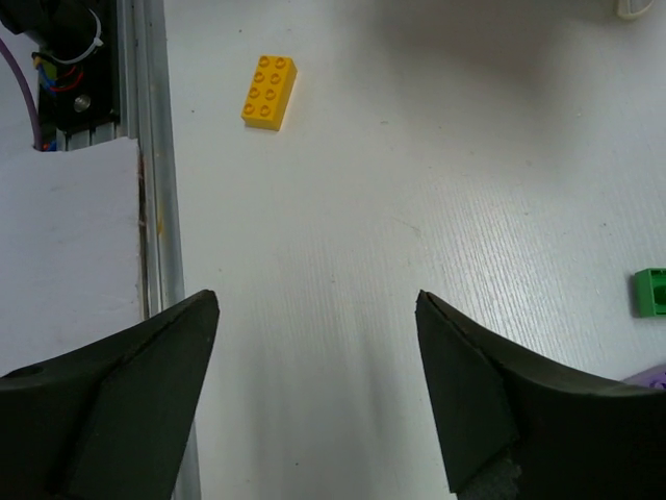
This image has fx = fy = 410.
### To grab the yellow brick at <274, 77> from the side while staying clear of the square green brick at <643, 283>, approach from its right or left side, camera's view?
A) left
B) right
A

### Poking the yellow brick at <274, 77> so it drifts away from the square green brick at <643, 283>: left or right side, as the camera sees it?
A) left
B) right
B

